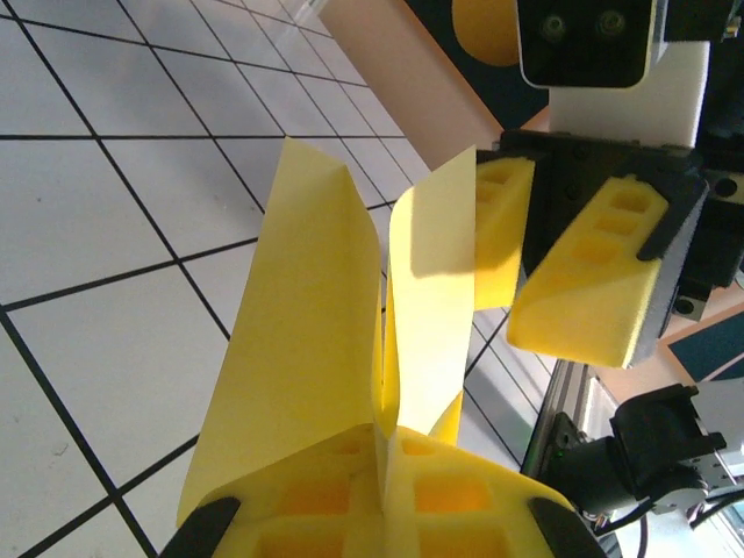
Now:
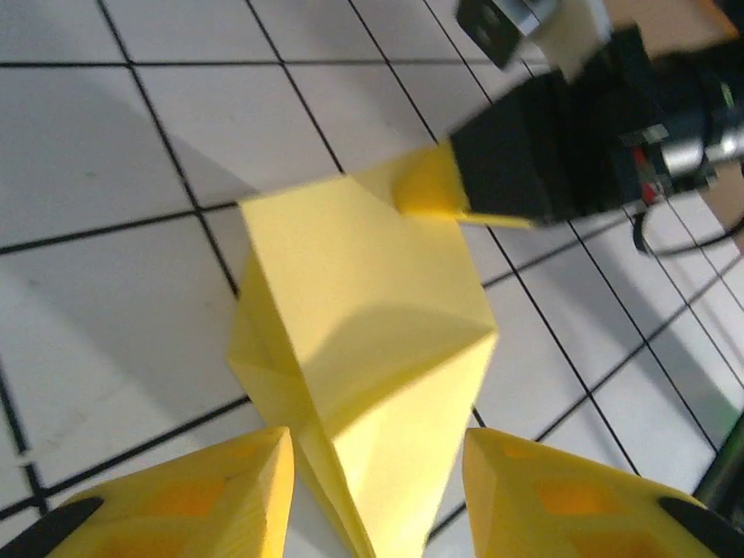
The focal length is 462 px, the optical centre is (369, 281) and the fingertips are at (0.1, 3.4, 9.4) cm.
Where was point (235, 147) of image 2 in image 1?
[47, 232]
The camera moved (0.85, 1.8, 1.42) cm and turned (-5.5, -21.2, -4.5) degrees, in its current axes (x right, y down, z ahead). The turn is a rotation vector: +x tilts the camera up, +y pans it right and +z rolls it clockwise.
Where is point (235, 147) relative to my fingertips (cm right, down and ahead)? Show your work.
In image 1: (47, 232)
Lens distortion: small
Corrected for the turn = (47, 232) rotated by (5.5, 21.2, 4.5) degrees = (259, 182)
Parallax in y = 182 - 147 = 35 px
Pixels from centre = 182 - 281 = -99 px
Depth = (focal length * move down - pixels from centre * move ahead) / parallax = (462 * 1.8 - (-99) * 1.42) / 35 = (831.6 - (-140.58)) / 35 = 972.18 / 35 = 27.8 cm
Right of the camera ~ -8.2 cm
Down from the camera ~ -8.2 cm
From the fingertips = (right, down, depth) - fingertips = (-8.2, -8.2, 27.8) - (0.1, 3.4, 9.4) = (-8.3, -11.6, 18.4) cm
Between the fingers? no
